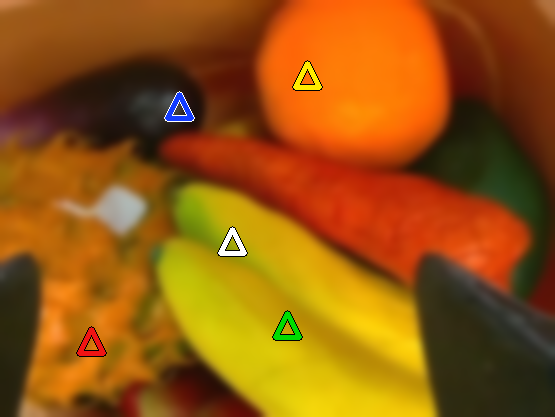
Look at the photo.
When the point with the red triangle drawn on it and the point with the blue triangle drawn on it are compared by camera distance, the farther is the point with the blue triangle drawn on it.
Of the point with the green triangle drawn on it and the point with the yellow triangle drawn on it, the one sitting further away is the point with the yellow triangle drawn on it.
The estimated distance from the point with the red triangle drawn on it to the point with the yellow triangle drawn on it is 4.6 inches.
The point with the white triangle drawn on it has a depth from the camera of 8.9 inches.
